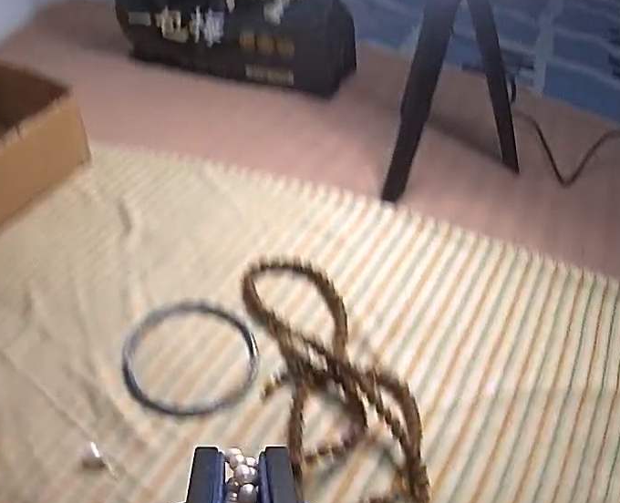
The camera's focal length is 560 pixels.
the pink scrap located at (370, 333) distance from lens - Not in this picture.
pixel (365, 494) camera depth - 0.229 m.
the open cardboard box z-depth - 0.355 m.
